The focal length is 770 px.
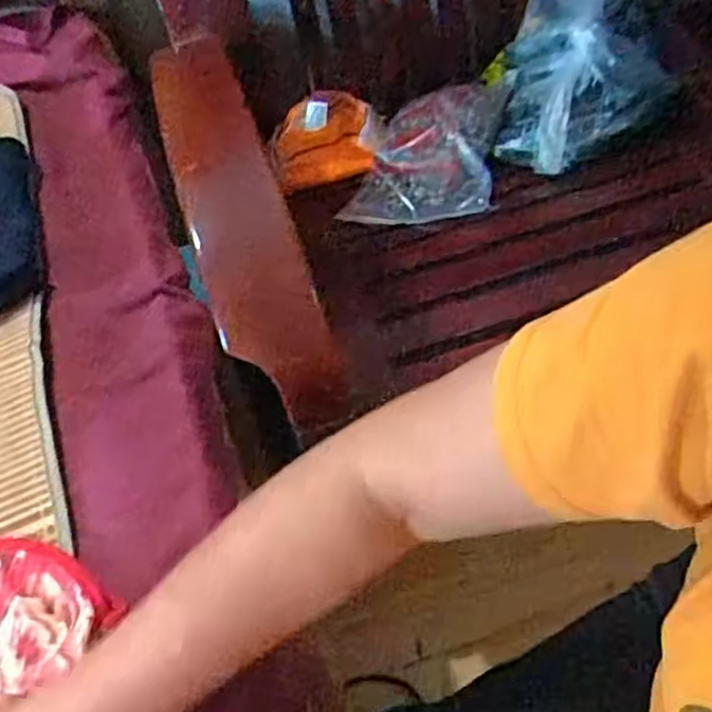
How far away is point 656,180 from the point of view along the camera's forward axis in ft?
2.63

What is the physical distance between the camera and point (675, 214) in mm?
777

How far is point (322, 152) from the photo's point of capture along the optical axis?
91.3 cm

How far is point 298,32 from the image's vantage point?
114.4 centimetres

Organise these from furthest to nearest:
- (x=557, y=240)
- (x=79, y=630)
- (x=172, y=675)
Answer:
(x=557, y=240), (x=79, y=630), (x=172, y=675)

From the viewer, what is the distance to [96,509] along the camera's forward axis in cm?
53.2

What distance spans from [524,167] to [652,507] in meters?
0.63

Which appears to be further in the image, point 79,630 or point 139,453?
point 139,453

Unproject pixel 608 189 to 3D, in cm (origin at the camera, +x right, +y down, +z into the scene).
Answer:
(27.3, -17.9, 81.9)

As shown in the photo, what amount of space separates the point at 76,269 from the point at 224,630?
383mm

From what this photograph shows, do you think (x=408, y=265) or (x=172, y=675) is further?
(x=408, y=265)

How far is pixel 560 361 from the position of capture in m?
0.32

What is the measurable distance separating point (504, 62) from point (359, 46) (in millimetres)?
450

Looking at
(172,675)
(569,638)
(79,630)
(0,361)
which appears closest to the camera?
(172,675)

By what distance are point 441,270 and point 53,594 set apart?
46.9 cm

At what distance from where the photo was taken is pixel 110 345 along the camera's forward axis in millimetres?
625

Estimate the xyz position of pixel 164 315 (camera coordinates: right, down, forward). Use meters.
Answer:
(-0.161, -0.034, 0.645)

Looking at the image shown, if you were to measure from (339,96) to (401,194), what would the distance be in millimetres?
148

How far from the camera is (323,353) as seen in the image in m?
0.72

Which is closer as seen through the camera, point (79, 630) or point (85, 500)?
point (79, 630)

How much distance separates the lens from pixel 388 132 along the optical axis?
916mm

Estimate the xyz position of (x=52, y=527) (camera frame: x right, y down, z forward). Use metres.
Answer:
(-0.204, 0.115, 0.520)

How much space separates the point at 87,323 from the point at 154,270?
80 mm
